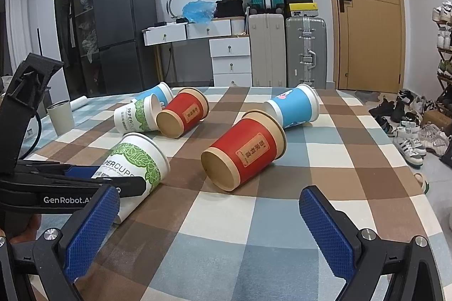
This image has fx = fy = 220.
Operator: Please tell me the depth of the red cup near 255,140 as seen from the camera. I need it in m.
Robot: That's 0.237 metres.
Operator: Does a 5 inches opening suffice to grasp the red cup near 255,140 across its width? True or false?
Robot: True
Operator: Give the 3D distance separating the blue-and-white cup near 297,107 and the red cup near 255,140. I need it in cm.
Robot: approx 15.3 centimetres
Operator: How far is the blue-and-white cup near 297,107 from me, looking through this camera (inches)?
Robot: Roughly 13.6 inches from the viewpoint.
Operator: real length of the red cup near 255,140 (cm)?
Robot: Maybe 10.4 centimetres.
